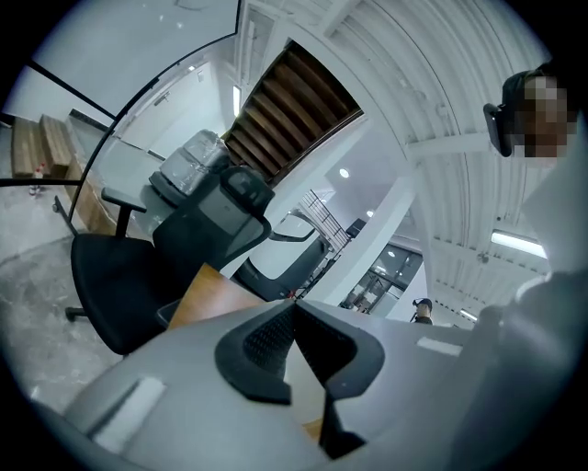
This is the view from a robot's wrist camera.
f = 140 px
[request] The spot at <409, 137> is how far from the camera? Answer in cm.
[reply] about 124.8 centimeters
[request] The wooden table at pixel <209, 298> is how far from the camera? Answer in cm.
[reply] about 33.4 centimeters
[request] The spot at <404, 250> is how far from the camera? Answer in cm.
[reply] about 598.6 centimeters
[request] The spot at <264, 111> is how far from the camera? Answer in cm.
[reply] about 181.5 centimeters
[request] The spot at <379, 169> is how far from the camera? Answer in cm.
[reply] about 418.8 centimeters
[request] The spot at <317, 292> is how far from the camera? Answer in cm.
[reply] about 135.5 centimeters
